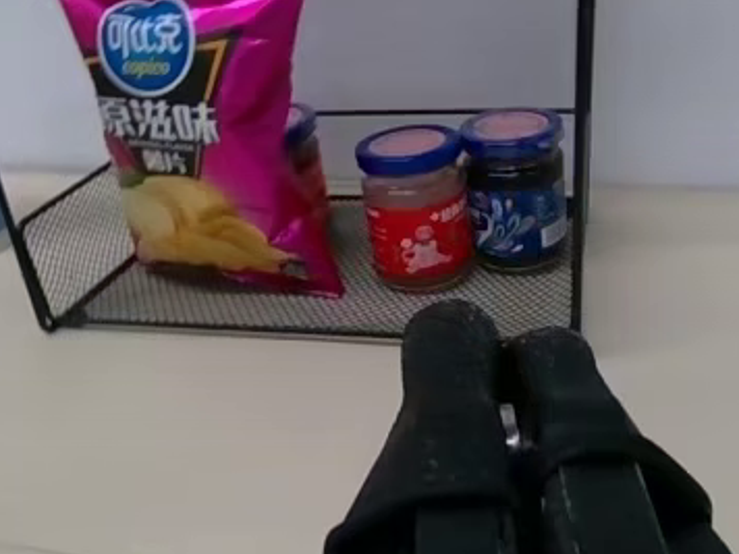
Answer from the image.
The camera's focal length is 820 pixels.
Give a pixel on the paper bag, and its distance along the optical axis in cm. I can't tell, because I don't see any paper bag.
